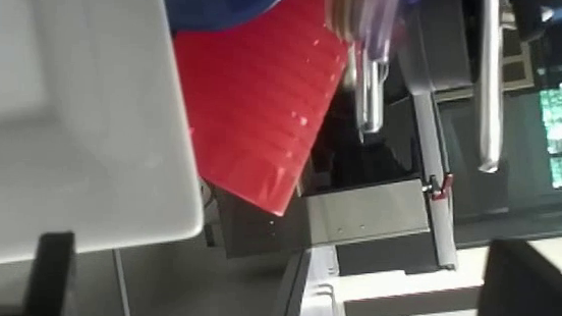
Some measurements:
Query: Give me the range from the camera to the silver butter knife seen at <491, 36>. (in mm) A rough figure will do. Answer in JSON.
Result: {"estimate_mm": 292}
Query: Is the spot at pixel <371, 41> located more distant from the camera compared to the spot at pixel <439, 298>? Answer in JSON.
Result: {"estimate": false}
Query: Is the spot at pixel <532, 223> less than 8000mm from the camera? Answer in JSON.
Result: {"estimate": true}
